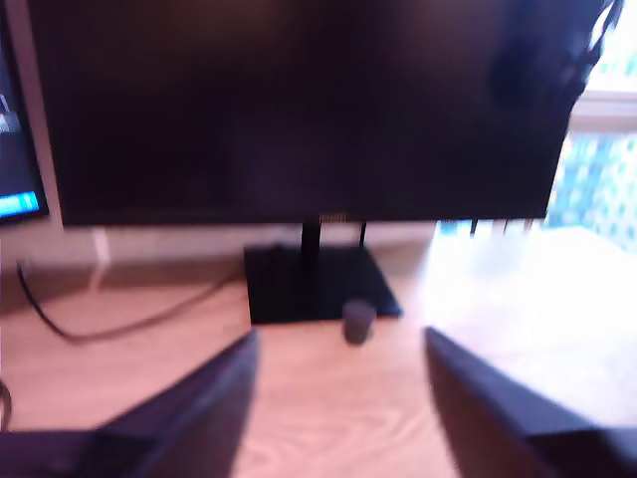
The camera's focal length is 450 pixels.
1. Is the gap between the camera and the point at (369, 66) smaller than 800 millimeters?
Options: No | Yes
Yes
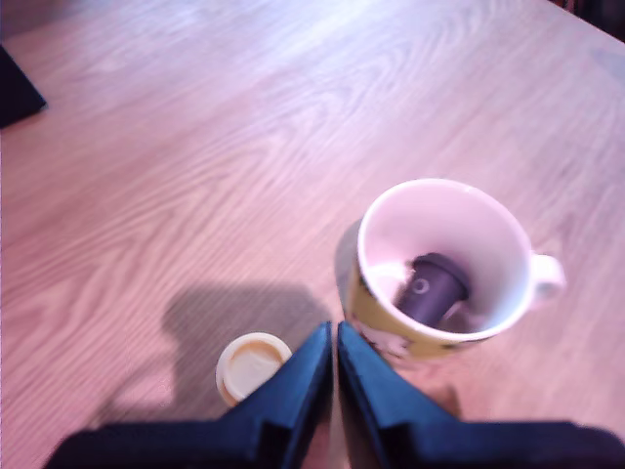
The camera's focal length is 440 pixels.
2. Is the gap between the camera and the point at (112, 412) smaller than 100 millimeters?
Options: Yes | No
No
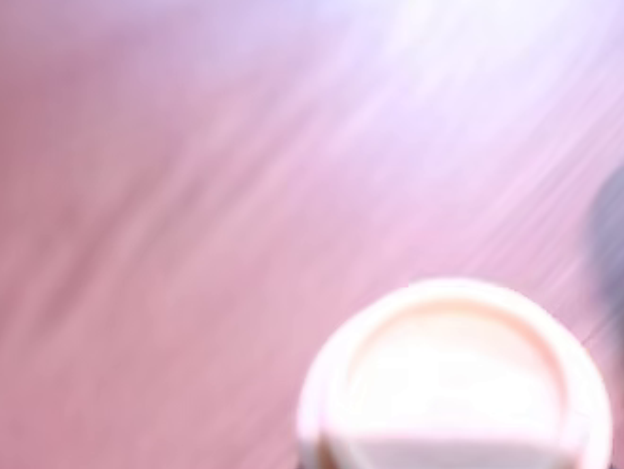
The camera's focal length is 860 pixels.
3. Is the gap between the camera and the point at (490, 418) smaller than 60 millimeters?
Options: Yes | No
No
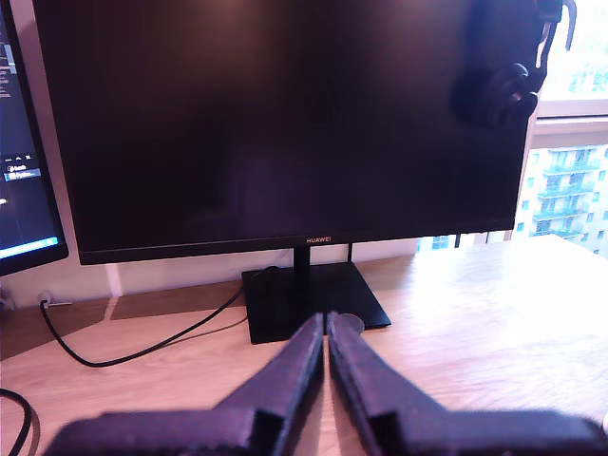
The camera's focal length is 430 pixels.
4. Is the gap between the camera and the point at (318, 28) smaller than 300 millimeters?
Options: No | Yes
No
